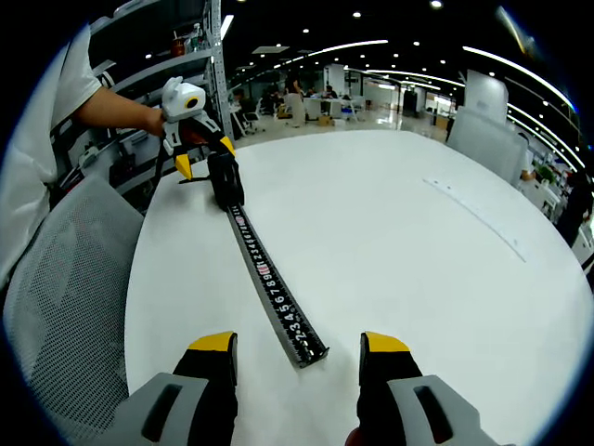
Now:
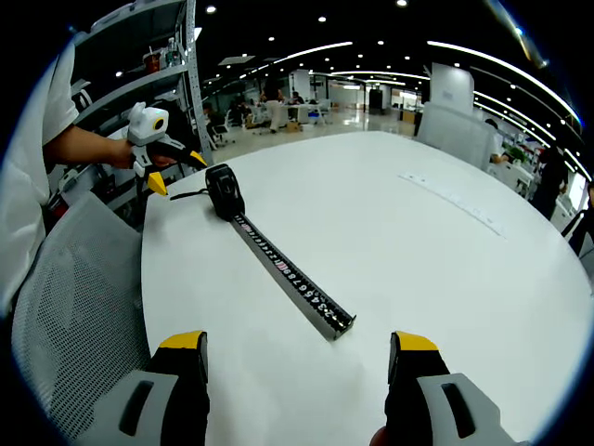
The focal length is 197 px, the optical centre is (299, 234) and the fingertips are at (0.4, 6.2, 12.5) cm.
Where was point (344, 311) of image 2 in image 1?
[319, 339]
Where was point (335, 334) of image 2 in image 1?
[301, 362]
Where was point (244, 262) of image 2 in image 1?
[230, 259]
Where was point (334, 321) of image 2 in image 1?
[304, 346]
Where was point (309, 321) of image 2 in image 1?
[278, 340]
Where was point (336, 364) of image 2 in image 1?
[300, 393]
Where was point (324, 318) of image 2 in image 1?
[293, 341]
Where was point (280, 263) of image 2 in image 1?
[263, 266]
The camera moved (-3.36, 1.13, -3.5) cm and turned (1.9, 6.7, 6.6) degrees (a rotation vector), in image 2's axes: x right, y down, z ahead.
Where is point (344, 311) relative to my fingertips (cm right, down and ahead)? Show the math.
Match in image 1: (319, 339)
Lens distortion: large, but it mostly cancels out here
Corrected for the turn = (319, 339) rotated by (-1.9, -6.7, -6.6) degrees = (309, 345)
Shift in x = 309 - 344 = -35 px
Pixels from centre = 309 - 299 = 10 px
Depth = (focal length * move right - pixels from centre * move ahead) / shift = (197 * (-3.36) - 10 * (-3.5)) / (-35) = (-661.92 - (-35)) / (-35) = -626.92 / (-35) = 17.9 cm
Right of the camera ~ 4.4 cm
Down from the camera ~ 7.5 cm
From the fingertips = (right, down, depth) - fingertips = (4.4, 7.5, 17.9) - (0.4, 6.2, 12.5) = (4.0, 1.3, 5.4) cm
Between the fingers? no
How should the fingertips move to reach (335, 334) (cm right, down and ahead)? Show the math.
Match in image 1: (301, 362)
Lens distortion: large, but it mostly cancels out here
Corrected for the turn = (301, 362) rotated by (-1.9, -6.7, -6.6) degrees = (293, 372)
Shift in x = 293 - 335 = -42 px
Pixels from centre = 293 - 299 = -6 px
Depth = (focal length * move right - pixels from centre * move ahead) / shift = (197 * (-3.36) - (-6) * (-3.5)) / (-42) = (-661.92 - 21) / (-42) = -682.92 / (-42) = 16.3 cm
Right of the camera ~ 3.3 cm
Down from the camera ~ 9.2 cm
From the fingertips = (right, down, depth) - fingertips = (3.3, 9.2, 16.3) - (0.4, 6.2, 12.5) = (2.9, 3.0, 3.8) cm
Between the fingers? no
